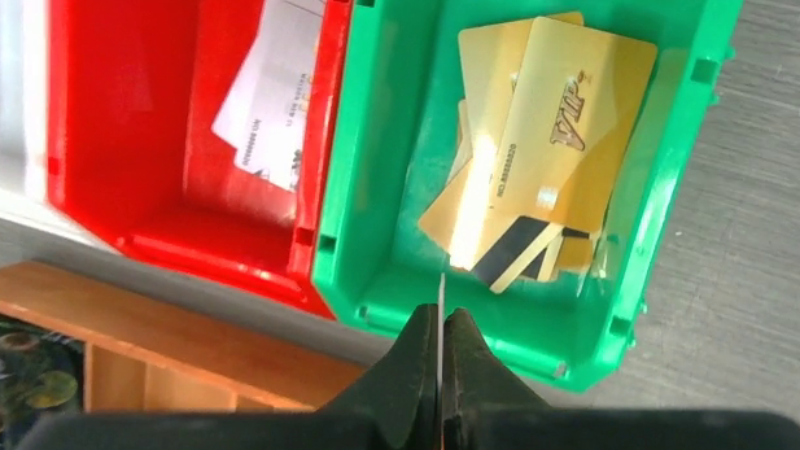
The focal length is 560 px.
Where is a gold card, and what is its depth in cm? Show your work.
Location: (585, 69)
Edge pixels: (544, 220), (596, 30)
Apparent span = √((596 - 544)² + (220 - 30)²) = 197 px
True span ≈ 8.4 cm
Distance from the camera = focal length · true span / apparent span = 560 · 8.4 / 197 = 23.9 cm
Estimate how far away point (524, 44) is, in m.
0.241
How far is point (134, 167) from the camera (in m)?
0.267
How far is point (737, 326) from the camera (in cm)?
26.7
